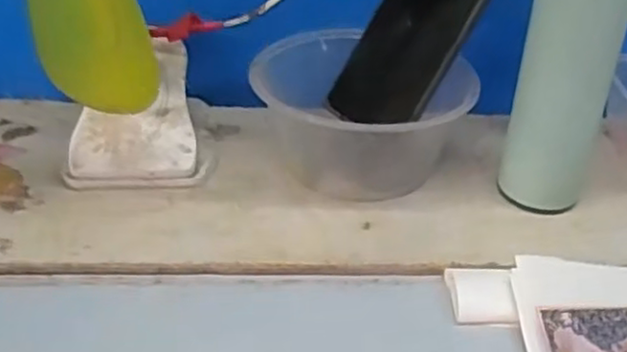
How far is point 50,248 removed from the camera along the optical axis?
18.83 inches

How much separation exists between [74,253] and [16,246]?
0.125 ft

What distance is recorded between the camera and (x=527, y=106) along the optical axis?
1.617 ft

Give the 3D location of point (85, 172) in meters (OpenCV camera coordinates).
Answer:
(-0.162, -0.002, 0.524)

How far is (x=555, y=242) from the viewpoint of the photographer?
0.47 m

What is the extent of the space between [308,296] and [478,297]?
4.27 inches

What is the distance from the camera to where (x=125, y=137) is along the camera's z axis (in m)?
0.54

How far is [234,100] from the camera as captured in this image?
646 millimetres

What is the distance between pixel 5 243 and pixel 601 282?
1.285ft

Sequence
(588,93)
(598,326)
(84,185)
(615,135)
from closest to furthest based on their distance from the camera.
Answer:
(598,326), (588,93), (84,185), (615,135)

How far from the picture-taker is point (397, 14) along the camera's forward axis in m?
0.52

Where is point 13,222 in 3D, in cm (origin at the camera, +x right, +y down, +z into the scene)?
(-20.2, 3.2, 49.9)

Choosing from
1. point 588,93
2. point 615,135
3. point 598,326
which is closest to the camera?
point 598,326

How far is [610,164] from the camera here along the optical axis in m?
0.58

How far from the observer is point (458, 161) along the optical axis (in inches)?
22.60

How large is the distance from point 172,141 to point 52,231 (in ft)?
0.34

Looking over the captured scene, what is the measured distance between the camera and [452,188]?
1.773ft

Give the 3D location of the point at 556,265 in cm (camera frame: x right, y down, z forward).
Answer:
(15.9, 5.9, 44.6)

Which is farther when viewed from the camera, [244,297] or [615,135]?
[615,135]

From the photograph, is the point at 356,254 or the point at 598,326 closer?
the point at 598,326

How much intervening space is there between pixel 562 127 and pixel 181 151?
0.916ft

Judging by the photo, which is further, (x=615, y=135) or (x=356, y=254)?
(x=615, y=135)

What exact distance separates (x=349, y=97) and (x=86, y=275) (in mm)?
221
